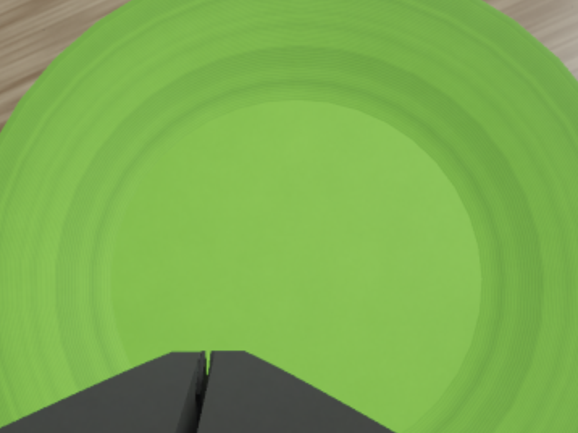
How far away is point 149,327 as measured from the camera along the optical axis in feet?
0.768

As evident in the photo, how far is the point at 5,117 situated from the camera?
0.870ft

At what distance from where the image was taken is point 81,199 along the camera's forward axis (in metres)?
0.244

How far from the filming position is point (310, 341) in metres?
0.232

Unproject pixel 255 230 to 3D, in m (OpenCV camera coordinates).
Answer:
(-0.015, 0.006, 0.245)

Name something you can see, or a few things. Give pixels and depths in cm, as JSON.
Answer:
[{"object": "plate", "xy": [325, 220], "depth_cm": 24.5}]

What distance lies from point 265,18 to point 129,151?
8.2 centimetres

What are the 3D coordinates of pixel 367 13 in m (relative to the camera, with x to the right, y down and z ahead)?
(0.032, -0.085, 0.256)

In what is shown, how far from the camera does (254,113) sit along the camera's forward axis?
0.849 feet

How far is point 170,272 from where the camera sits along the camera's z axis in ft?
0.788

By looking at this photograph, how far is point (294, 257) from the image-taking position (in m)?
0.241

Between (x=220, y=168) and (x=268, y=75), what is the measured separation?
4.7 cm

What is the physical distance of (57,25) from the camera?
0.277 metres
